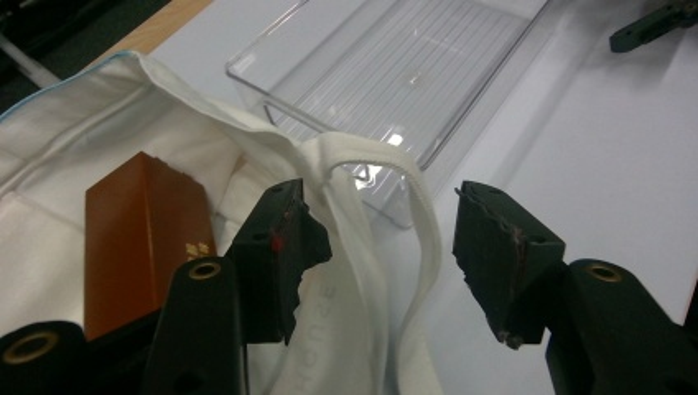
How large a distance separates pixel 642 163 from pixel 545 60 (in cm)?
12.0

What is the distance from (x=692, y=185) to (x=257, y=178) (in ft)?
0.997

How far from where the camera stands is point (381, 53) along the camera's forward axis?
343 mm

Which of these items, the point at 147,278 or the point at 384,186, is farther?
the point at 384,186

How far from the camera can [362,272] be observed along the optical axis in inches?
6.44

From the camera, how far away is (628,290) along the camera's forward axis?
0.210 ft

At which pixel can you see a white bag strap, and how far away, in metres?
(415,214), 0.163 metres

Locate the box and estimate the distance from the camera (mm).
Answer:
(139,239), 187 mm

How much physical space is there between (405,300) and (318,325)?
2.88 inches

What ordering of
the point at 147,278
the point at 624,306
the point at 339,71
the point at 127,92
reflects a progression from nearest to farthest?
the point at 624,306 < the point at 147,278 < the point at 127,92 < the point at 339,71

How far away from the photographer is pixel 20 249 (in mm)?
220

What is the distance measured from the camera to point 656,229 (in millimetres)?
236

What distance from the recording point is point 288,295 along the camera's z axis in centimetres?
8.2

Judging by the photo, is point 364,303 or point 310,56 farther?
point 310,56

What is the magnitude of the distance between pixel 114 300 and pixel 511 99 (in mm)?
312

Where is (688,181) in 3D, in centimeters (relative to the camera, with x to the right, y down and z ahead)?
(23.8, -1.1, 24.9)

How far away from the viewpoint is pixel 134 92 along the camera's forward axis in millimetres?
210

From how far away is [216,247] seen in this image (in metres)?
0.250

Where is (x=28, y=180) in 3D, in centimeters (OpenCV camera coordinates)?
(-20.4, -1.1, 22.6)
